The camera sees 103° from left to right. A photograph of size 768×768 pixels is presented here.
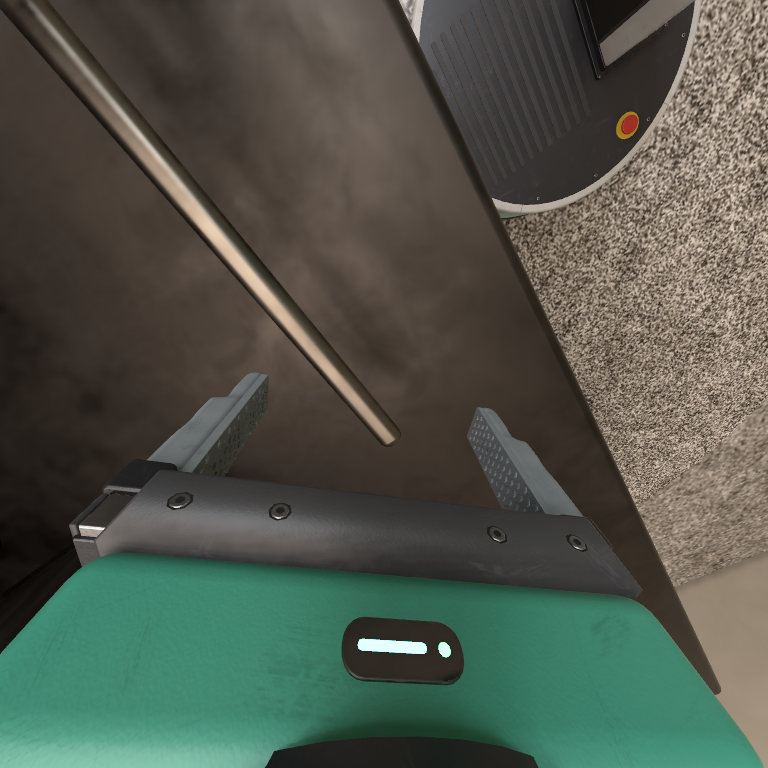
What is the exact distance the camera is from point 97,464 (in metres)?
0.362

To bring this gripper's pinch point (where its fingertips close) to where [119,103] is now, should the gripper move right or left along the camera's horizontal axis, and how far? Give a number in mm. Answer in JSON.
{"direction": "left", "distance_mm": 131}

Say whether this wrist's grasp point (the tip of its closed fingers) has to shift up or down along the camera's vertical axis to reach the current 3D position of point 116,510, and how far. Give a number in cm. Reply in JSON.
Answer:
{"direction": "down", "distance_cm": 1.7}

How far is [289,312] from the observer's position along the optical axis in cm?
20.3

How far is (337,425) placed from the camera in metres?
0.354

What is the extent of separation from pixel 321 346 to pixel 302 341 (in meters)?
0.013

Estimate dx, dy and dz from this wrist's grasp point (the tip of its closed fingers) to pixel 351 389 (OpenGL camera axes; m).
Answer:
(-0.019, 0.008, -0.064)

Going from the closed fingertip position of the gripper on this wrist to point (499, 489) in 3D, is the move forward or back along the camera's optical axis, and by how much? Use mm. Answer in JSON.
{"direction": "back", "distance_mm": 34}

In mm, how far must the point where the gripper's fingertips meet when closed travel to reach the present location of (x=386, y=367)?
165

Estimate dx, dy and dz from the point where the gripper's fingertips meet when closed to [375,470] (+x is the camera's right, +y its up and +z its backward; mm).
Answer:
(-5, -97, -219)

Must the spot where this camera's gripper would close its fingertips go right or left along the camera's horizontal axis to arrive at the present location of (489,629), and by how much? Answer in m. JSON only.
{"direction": "right", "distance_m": 0.024}

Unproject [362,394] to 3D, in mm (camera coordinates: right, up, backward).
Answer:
(-16, -8, -232)

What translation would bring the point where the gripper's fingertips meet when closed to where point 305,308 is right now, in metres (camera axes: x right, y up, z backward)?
(-0.071, 0.086, -0.133)

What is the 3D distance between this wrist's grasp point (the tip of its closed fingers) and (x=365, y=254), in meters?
0.175

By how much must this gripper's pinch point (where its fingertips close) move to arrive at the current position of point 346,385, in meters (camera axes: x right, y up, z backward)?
(-0.022, 0.011, -0.062)

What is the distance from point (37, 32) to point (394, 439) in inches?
11.52

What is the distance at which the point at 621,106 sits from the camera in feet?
2.126

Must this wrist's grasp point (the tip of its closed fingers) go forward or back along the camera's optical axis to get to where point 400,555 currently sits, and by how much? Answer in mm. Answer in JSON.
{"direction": "back", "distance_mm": 102}

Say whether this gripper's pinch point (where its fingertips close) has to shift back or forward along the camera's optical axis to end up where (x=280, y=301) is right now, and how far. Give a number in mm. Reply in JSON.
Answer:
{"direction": "forward", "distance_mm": 35}
